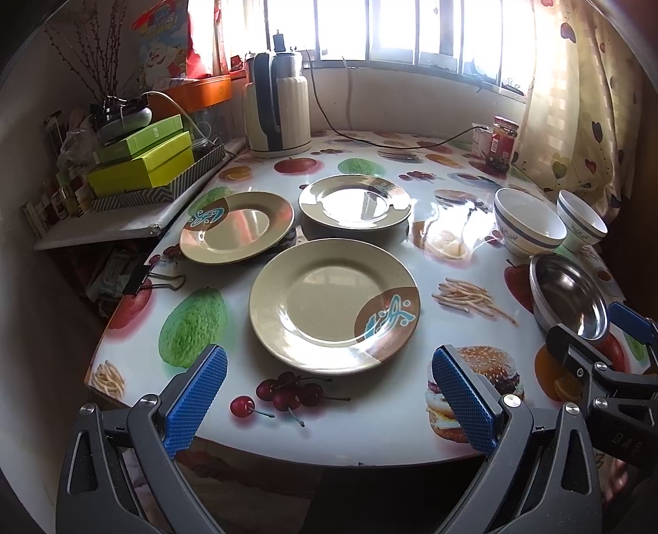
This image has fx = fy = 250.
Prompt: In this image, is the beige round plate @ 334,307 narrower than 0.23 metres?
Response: yes

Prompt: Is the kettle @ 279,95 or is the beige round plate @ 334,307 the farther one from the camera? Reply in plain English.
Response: The kettle, it's more distant.

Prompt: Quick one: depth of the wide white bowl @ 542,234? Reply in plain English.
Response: The camera is 0.200 metres from the wide white bowl @ 542,234.

